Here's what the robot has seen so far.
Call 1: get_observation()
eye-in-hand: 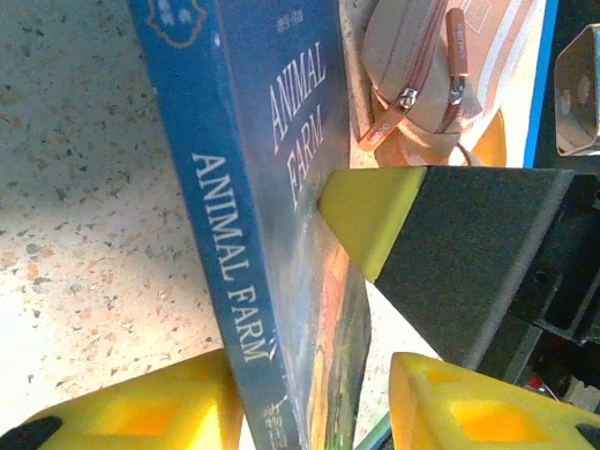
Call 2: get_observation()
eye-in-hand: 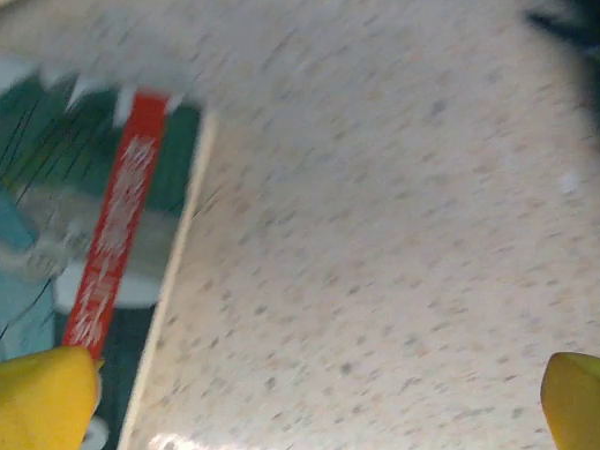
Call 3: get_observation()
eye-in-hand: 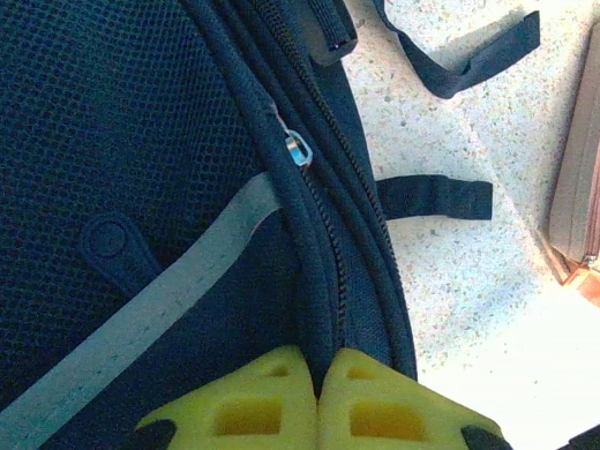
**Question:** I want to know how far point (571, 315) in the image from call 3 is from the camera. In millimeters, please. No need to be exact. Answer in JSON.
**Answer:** {"value_mm": 332}

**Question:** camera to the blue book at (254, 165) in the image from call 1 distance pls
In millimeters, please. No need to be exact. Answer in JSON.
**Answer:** {"value_mm": 59}

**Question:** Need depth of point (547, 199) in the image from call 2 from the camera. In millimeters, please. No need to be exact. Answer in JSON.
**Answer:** {"value_mm": 177}

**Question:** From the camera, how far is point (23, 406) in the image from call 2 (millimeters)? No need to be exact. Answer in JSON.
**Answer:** {"value_mm": 75}

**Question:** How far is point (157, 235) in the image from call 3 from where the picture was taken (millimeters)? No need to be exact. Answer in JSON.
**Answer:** {"value_mm": 105}

